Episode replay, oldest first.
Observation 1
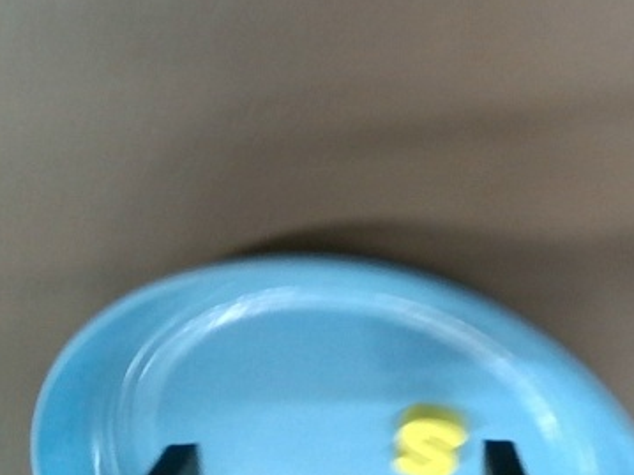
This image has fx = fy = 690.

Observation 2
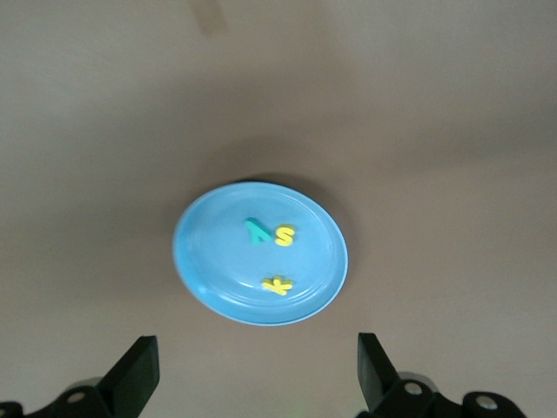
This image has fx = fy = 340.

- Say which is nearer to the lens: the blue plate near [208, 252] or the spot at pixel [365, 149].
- The spot at pixel [365, 149]
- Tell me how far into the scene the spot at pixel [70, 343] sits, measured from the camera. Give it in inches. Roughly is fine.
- About 20 inches
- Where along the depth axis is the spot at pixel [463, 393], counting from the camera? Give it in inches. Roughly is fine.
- About 20 inches
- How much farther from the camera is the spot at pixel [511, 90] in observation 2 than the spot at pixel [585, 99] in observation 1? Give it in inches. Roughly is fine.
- 6 inches
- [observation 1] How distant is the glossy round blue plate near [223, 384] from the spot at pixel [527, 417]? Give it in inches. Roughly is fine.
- About 4 inches
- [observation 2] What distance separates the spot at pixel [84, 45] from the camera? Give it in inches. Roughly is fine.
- About 12 inches
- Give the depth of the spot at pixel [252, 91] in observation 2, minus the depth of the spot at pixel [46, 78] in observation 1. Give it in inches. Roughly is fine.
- 5 inches
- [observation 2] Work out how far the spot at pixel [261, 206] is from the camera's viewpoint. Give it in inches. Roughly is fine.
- About 15 inches
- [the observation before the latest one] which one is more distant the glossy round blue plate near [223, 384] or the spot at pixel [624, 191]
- The glossy round blue plate near [223, 384]
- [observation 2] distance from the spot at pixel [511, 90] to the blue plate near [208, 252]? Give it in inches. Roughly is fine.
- About 14 inches
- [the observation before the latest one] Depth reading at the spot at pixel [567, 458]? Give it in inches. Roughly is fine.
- About 8 inches
